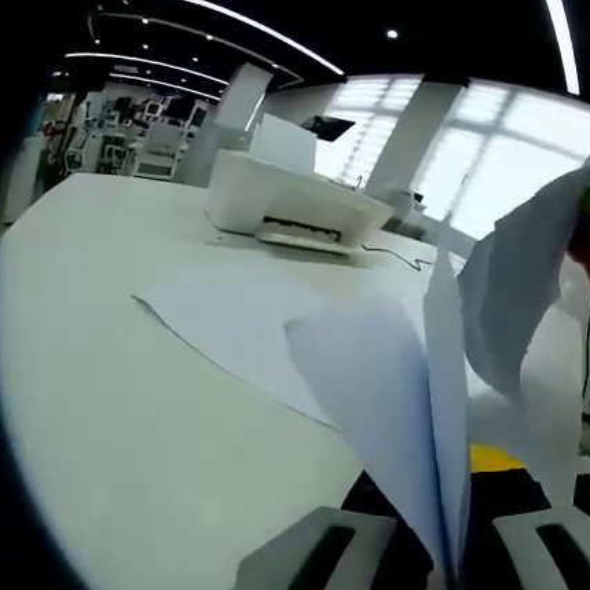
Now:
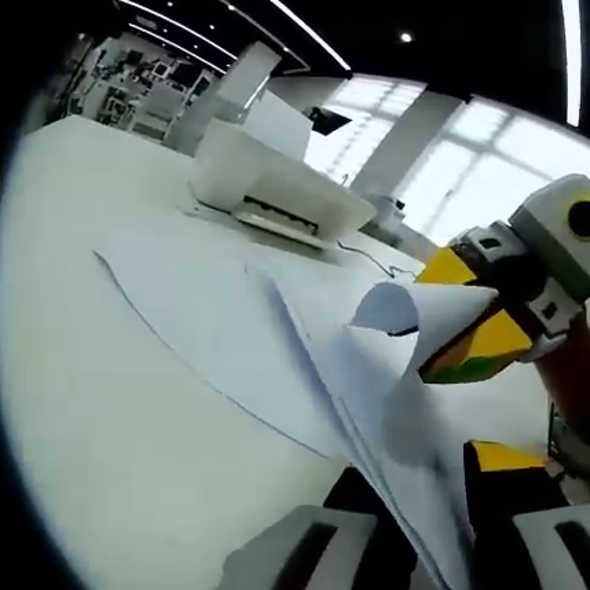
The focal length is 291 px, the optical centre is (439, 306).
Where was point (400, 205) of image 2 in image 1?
[419, 197]
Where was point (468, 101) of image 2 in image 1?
[467, 85]
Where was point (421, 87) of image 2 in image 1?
[418, 79]
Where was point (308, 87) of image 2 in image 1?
[305, 98]
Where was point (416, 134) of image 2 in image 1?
[421, 125]
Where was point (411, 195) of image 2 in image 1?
[428, 186]
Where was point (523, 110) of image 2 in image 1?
[522, 86]
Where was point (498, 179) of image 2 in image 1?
[511, 157]
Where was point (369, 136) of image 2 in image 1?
[375, 135]
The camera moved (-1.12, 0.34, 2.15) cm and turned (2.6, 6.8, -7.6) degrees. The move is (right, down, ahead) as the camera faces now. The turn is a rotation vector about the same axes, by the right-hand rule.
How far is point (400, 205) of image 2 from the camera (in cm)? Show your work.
Same point in image 1: (419, 197)
Lens distortion: too large to triangulate
Estimated depth ≈ 265.2 cm
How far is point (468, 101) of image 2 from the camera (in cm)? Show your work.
Same point in image 1: (467, 85)
Lens distortion: too large to triangulate
Estimated depth ≈ 272.5 cm
